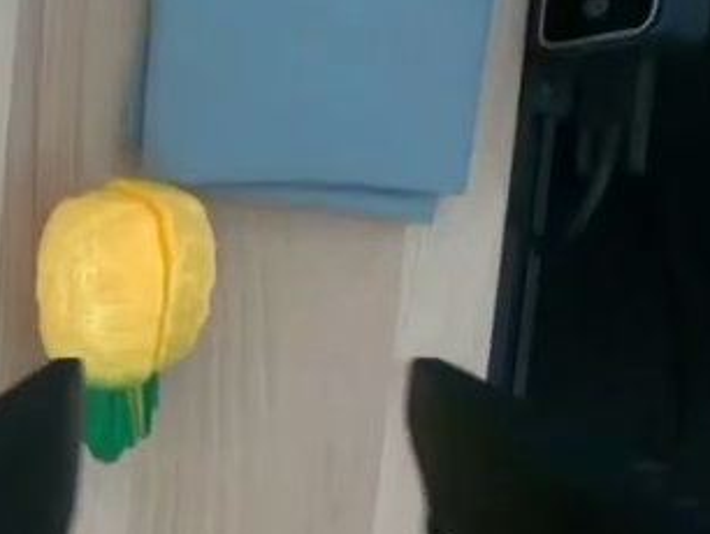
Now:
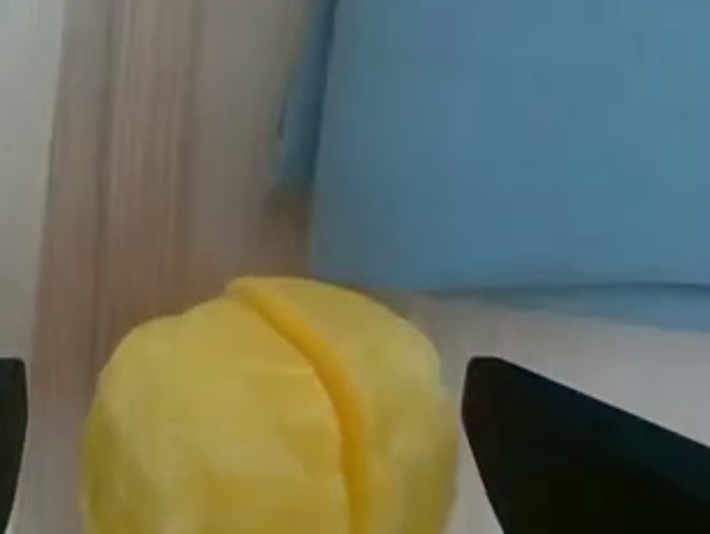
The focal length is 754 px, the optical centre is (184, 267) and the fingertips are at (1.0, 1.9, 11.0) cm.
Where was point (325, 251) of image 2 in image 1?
[149, 169]
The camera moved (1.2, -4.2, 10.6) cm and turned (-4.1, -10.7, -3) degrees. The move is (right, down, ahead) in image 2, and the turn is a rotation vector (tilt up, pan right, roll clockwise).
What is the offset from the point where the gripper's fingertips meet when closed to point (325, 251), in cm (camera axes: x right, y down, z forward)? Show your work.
Same point in image 1: (149, 169)
Lens distortion: small
Without the rotation = (149, 169) rotated by (4.1, 10.7, 3) degrees = (298, 114)
Disparity in y = 114 − 251 = -137 px
Pixels from centre = 114 − 267 = -153 px
Depth = (focal length × move down − pixels from centre × move ahead) ÷ disparity = (754 × (-4.2) − (-153) × 10.6) ÷ (-137) = (-3166.8 − (-1621.8)) ÷ (-137) = -1545 ÷ (-137) = 11.3 cm
Right of the camera = (x − centre x) × depth ÷ focal length = (325 − 184) × 11.3 ÷ 754 = 2.1 cm
Down from the camera = (y − centre y) × depth ÷ focal length = (251 − 267) × 11.3 ÷ 754 = -0.2 cm
Offset = (right, down, depth) − fingertips = (2.1, -0.2, 11.3) − (1.0, 1.9, 11.0) = (1.1, -2.1, 0.3) cm
Between the fingers? no
